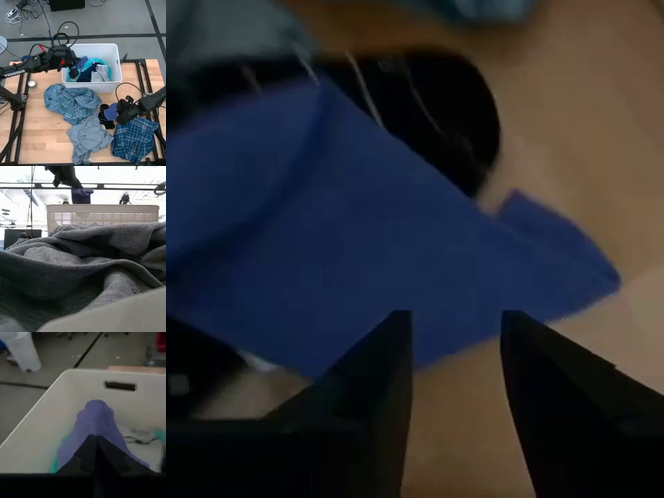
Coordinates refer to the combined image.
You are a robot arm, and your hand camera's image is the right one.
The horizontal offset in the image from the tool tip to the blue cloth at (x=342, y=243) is 0.04 metres to the left.
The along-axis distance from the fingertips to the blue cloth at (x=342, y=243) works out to 0.05 metres.
